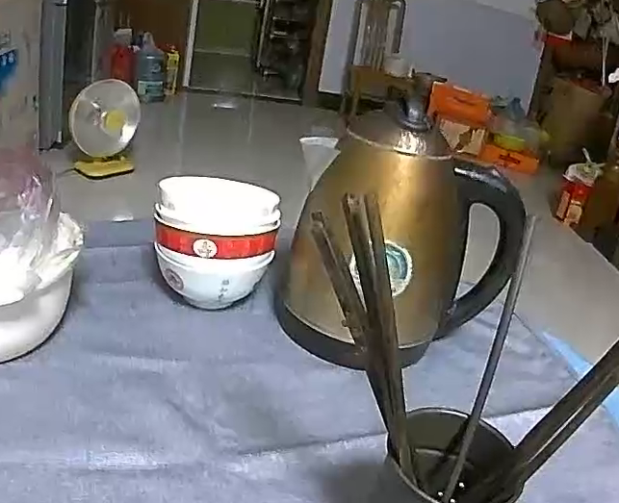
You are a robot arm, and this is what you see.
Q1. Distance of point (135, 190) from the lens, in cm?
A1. About 247.1 cm.

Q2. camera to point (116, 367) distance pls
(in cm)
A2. About 46.3 cm.

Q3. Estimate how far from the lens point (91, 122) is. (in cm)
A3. About 242.8 cm.

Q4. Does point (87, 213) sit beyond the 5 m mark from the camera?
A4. No.

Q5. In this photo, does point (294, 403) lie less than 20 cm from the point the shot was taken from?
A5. No.

